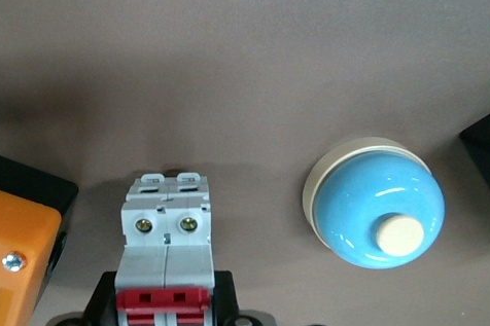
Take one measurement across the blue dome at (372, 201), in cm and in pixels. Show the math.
Physical span ≈ 6.3 cm
Endpoints: (325, 154), (424, 253)
Span in pixels = √((424 - 325)² + (253 - 154)²) = 140 px
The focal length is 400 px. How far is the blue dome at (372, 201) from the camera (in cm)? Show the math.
Depth = focal length · physical span / span in pixels = 400 · 6.3 / 140 = 18.0 cm
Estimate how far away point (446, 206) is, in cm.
21.3
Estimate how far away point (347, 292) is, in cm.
23.3
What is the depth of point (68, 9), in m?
0.183
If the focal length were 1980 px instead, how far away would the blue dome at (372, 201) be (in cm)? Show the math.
Depth = focal length · physical span / span in pixels = 1980 · 6.3 / 140 = 89.1 cm
